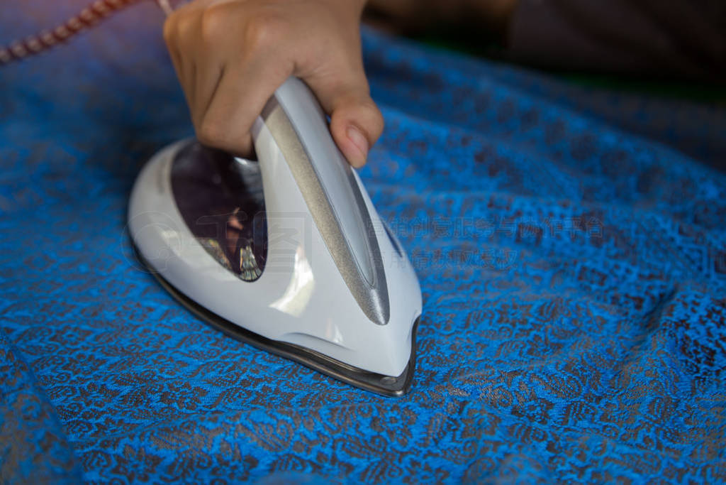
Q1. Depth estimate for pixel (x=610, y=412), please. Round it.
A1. Roughly 19 inches.

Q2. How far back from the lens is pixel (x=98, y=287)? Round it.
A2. 23 inches, roughly.

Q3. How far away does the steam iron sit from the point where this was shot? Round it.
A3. Around 20 inches.

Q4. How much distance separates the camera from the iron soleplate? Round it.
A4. Roughly 20 inches.

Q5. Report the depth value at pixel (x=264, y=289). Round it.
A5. About 20 inches.

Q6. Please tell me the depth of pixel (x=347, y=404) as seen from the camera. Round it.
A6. Its depth is about 19 inches.

